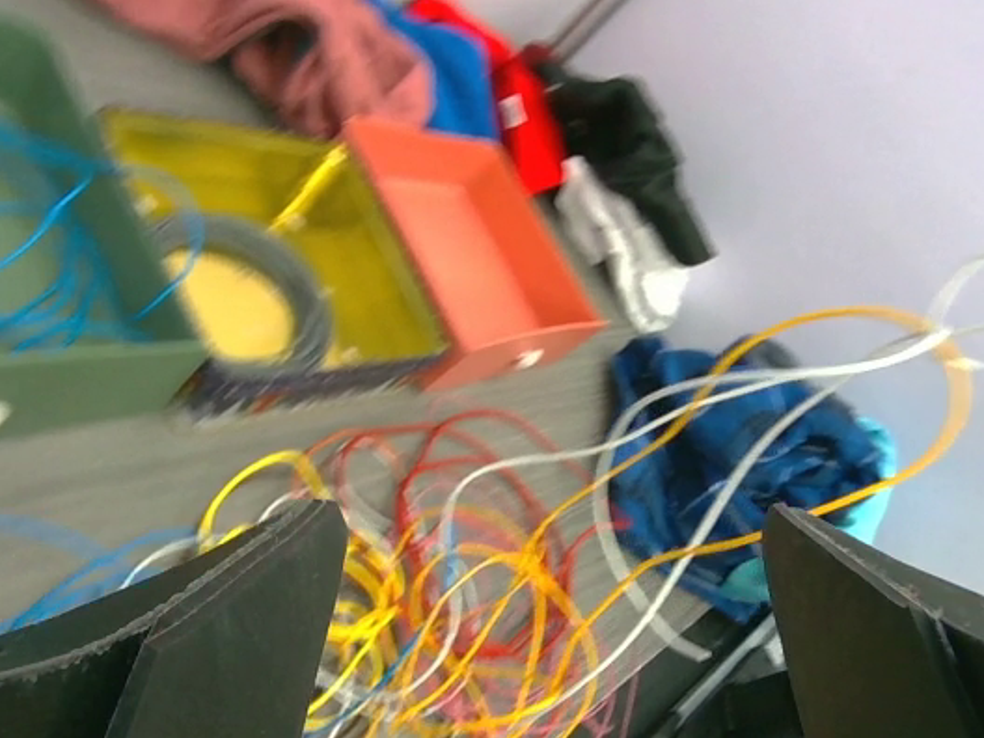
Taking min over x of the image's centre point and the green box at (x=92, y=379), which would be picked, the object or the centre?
the object
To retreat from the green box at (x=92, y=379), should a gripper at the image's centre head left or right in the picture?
right
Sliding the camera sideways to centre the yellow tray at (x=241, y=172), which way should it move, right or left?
left
